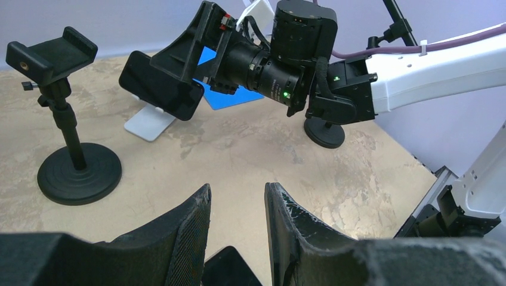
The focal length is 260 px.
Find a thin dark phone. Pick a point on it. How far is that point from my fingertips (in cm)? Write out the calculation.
Where the fingertips would meet: at (243, 188), depth ≈ 14.8 cm
Thin dark phone: at (174, 95), depth ≈ 46.5 cm
Ahead = object depth - fingertip depth = 46.5 - 14.8 = 31.7 cm
Right of the fingertips ≈ -14.2 cm
Down from the fingertips ≈ -11.6 cm
Total distance = √(ahead² + right² + down²) = √(31.7² + (-14.2)² + (-11.6)²) = 36.6 cm
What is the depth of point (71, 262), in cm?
3.9
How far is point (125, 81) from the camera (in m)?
0.463
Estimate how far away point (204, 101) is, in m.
0.610
